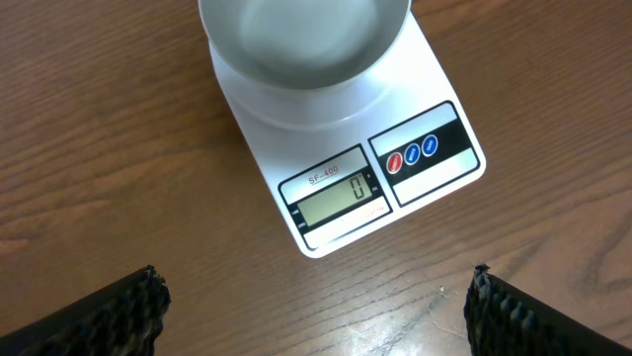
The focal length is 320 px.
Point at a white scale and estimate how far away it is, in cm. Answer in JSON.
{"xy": [365, 147], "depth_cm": 23.2}
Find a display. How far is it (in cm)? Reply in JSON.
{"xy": [348, 192], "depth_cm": 23.2}
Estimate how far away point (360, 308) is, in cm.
24.2
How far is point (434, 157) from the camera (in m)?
0.233
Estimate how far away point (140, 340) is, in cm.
8.8
